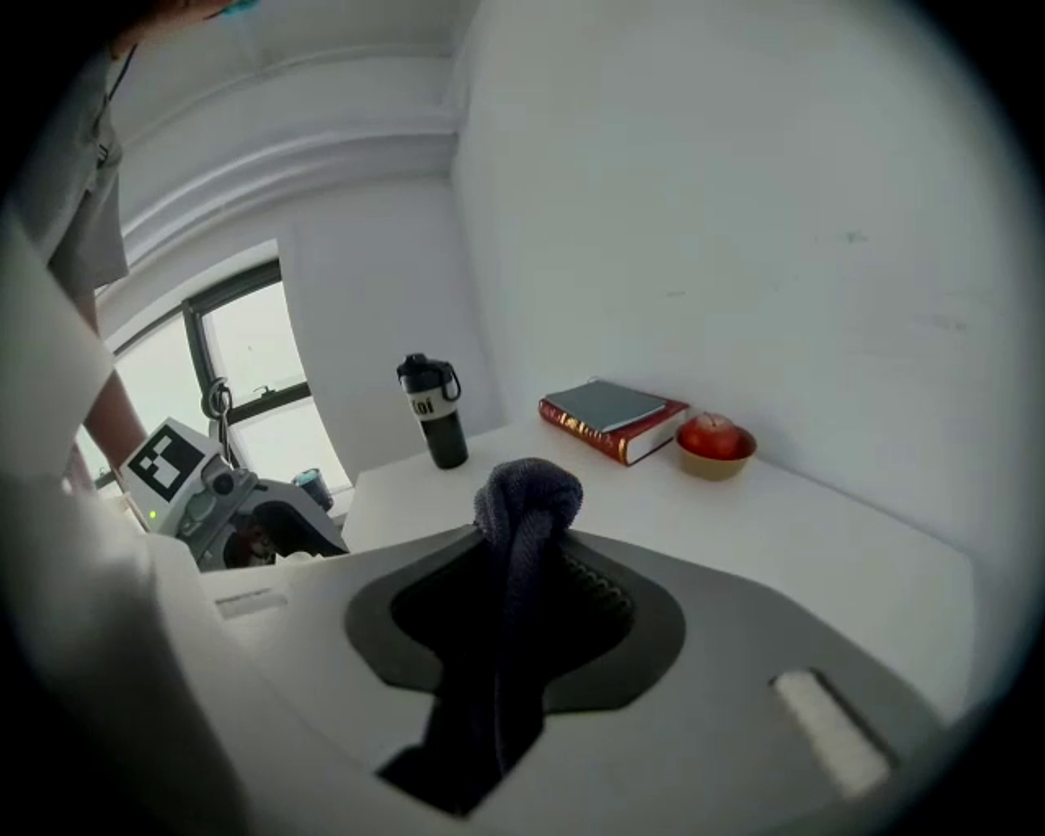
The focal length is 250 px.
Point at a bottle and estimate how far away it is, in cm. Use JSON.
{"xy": [436, 415], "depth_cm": 40.6}
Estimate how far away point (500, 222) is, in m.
0.81
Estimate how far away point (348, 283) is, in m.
1.14
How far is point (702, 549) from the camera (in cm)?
20.2
